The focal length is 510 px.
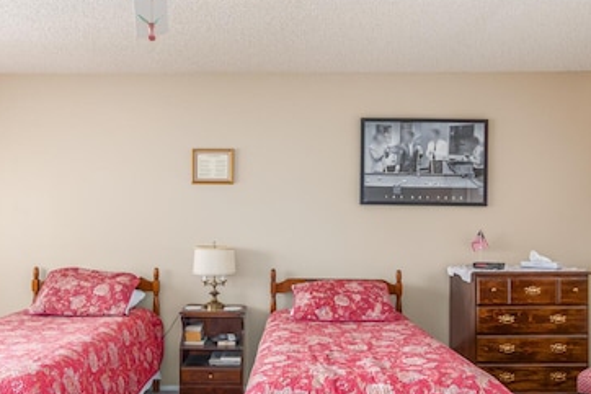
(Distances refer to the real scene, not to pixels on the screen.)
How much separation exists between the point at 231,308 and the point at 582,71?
138 inches

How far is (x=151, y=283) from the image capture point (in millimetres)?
4133

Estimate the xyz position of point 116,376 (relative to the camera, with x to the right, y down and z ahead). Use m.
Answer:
(-1.10, 1.10, 2.95)

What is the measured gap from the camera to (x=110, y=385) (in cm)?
281

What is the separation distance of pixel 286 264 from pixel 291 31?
1.84 metres

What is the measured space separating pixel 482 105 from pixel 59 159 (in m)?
3.61

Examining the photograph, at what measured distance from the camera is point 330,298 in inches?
147

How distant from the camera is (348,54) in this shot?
13.0 feet

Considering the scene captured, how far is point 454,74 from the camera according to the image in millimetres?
4457

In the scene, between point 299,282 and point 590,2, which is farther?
point 299,282

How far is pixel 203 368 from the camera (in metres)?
3.73

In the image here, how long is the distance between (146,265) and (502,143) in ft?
10.4

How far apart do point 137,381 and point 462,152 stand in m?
3.15

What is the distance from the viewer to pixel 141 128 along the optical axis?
4294mm

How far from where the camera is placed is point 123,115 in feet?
14.1

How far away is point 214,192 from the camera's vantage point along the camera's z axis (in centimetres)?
429

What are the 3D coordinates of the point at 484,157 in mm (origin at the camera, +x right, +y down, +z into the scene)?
(1547, -310, 4395)

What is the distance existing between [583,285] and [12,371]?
373cm

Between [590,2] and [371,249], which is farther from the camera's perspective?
[371,249]

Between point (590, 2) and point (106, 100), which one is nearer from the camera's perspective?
point (590, 2)

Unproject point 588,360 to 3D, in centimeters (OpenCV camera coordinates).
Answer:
(216, 122, 388)
